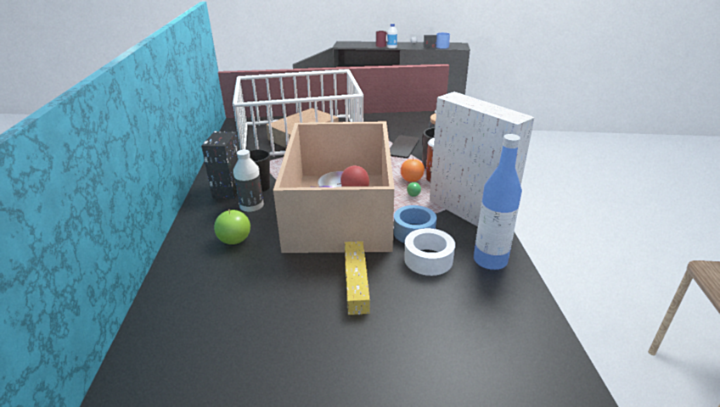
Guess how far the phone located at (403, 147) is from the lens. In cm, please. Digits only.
154.0

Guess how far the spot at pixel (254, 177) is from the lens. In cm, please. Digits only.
119.0

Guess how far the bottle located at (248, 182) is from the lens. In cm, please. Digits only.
118.6

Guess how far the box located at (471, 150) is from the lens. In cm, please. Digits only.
108.4

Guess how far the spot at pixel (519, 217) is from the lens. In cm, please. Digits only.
268.4

